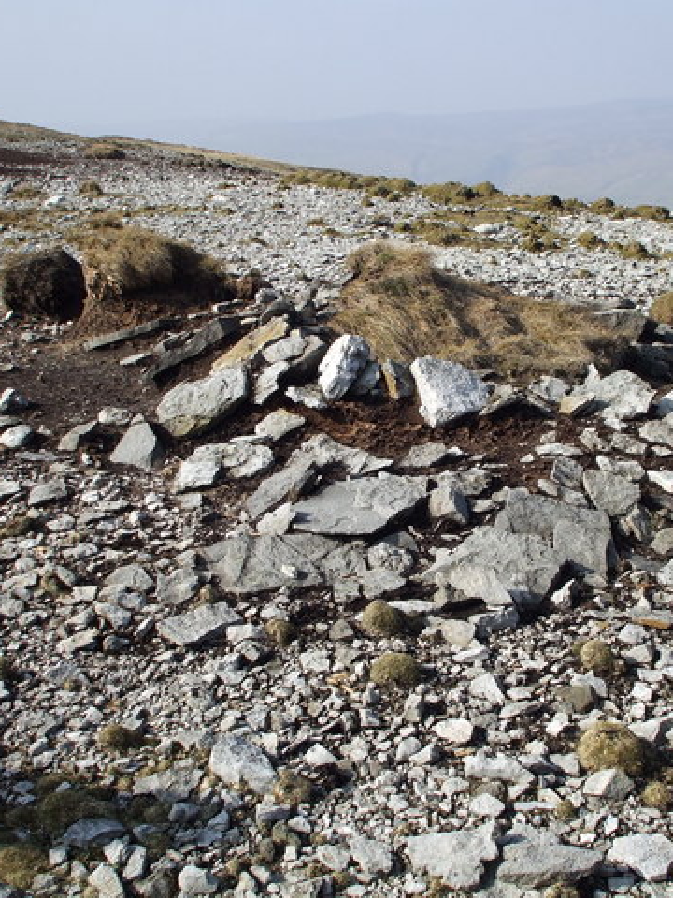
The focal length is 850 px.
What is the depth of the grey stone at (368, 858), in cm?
473.4
